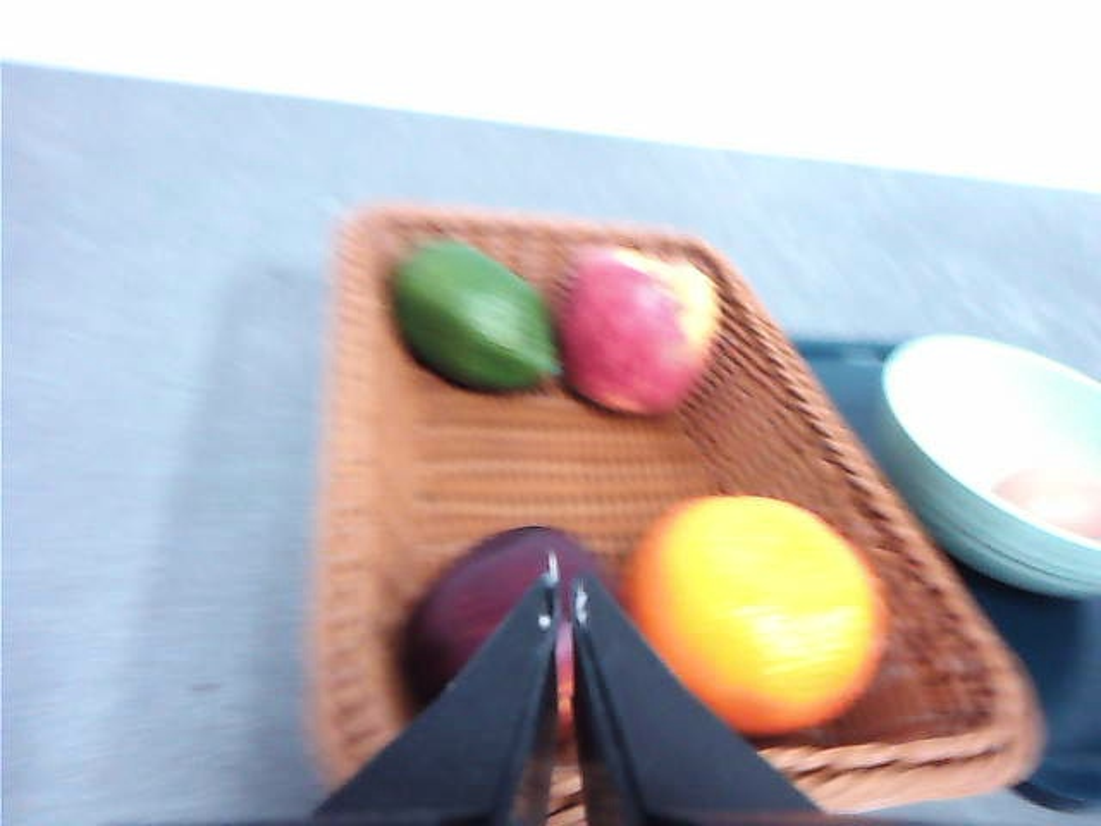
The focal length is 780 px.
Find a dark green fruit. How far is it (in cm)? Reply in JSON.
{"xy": [472, 319], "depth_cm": 33.8}
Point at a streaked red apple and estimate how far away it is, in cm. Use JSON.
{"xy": [640, 314], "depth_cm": 33.1}
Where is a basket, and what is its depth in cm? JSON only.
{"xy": [434, 465], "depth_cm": 32.6}
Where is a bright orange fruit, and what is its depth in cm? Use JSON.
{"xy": [747, 592], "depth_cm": 22.7}
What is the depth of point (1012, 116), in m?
0.78
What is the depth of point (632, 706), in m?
0.09
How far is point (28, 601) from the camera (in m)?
0.26
